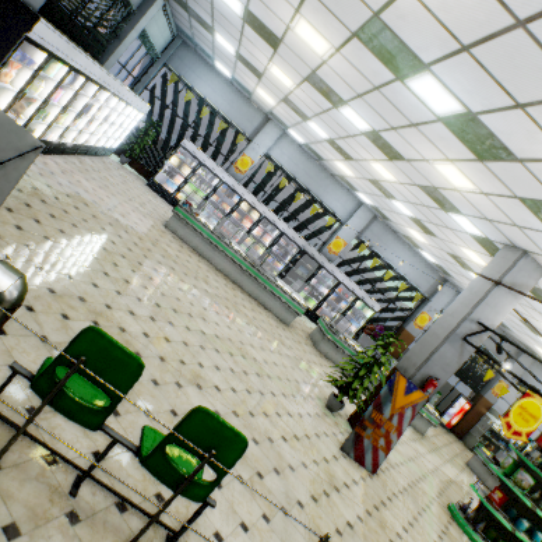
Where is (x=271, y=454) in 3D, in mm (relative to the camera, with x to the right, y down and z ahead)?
(-3, 2325, 5990)

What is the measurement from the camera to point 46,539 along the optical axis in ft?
9.25

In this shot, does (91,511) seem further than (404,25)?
No

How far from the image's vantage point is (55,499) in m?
3.08

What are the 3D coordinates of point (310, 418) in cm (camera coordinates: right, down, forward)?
(70, 260, 833)

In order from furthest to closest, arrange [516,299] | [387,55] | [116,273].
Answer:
1. [516,299]
2. [116,273]
3. [387,55]

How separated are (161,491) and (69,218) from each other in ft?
16.9

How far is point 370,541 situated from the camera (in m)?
6.11

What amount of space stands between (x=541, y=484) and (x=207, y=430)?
9.74m

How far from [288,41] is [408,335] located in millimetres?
14877

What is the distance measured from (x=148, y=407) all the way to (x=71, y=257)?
107 inches

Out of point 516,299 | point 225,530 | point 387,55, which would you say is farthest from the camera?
point 516,299

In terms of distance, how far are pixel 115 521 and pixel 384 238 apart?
56.0 ft

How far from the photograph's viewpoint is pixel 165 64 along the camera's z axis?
16230 millimetres

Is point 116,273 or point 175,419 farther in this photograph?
point 116,273

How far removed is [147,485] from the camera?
3.83 metres

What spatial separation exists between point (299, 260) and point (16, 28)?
1380cm

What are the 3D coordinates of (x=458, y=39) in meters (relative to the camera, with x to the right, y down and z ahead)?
(1.97, -2.43, 4.53)

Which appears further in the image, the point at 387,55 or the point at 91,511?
the point at 387,55

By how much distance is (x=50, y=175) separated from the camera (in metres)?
8.69

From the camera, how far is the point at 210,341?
7.71 meters

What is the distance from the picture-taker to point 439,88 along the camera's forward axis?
18.7 ft

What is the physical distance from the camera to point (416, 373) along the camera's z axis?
9.23 metres
